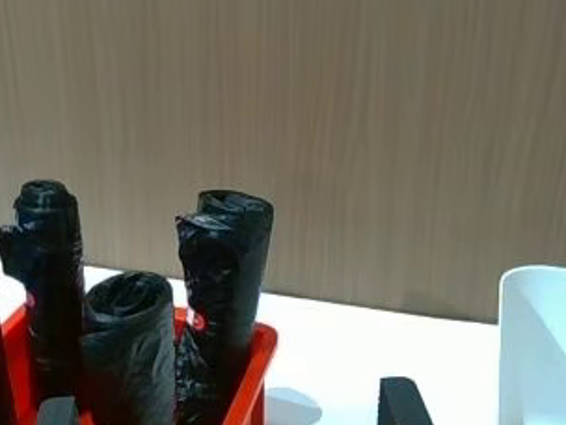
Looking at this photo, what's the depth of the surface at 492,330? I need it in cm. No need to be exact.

62 centimeters

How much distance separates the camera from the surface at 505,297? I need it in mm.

457 millimeters

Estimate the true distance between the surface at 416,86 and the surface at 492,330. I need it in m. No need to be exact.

0.21 meters

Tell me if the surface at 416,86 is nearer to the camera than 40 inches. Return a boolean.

true

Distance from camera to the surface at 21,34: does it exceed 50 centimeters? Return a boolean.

true

